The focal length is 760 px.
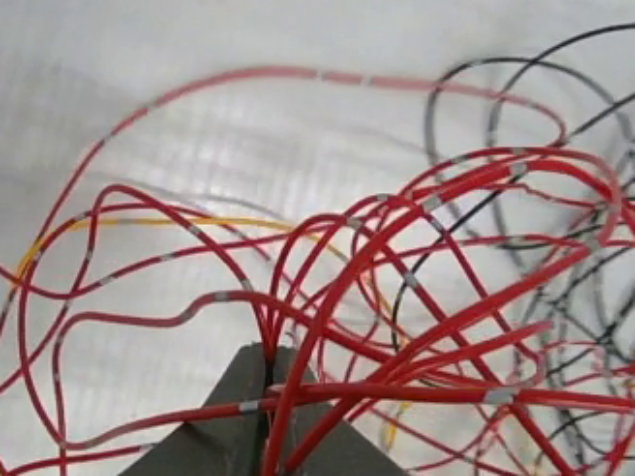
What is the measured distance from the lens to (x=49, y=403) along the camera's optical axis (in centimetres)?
21.9

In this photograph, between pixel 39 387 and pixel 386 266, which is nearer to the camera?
pixel 39 387

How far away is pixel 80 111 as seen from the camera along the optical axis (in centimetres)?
20.9

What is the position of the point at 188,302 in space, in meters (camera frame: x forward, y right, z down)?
(0.229, -0.041, 0.020)

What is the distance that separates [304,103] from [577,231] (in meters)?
0.111

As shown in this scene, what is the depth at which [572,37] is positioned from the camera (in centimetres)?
25.8

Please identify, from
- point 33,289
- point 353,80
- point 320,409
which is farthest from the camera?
point 353,80

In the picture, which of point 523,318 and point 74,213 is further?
point 523,318

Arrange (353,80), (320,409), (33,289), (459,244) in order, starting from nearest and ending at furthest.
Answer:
(320,409) → (33,289) → (353,80) → (459,244)

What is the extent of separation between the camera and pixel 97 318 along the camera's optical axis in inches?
8.67

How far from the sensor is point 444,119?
24.7 cm

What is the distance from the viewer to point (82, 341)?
220mm

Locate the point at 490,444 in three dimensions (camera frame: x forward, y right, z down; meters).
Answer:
(0.274, 0.061, 0.075)

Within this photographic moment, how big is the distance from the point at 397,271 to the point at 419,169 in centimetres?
3.4

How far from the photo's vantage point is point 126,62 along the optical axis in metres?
0.211

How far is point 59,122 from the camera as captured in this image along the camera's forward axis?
0.207 meters

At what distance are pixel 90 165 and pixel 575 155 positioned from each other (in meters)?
0.162

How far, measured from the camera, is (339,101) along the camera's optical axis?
0.769ft

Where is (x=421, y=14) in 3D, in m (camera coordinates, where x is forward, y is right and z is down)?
(0.238, 0.030, -0.068)

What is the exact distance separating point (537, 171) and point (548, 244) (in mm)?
26

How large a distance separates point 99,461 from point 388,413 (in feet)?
0.318

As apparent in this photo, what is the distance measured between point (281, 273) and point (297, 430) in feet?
0.447
